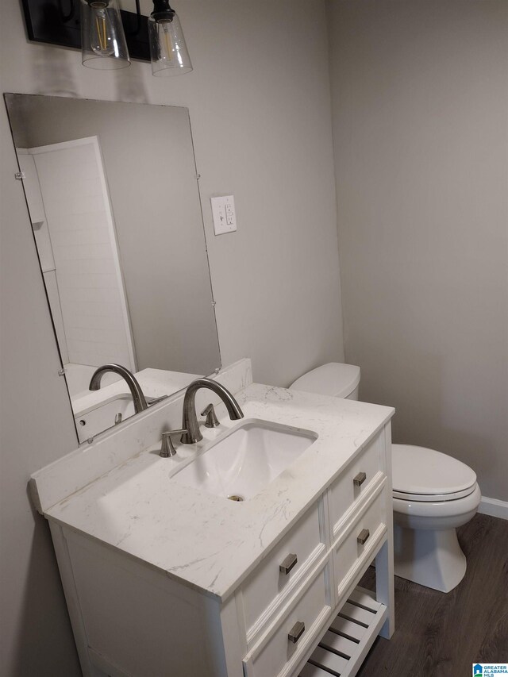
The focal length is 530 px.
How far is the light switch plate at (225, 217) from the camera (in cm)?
174.0
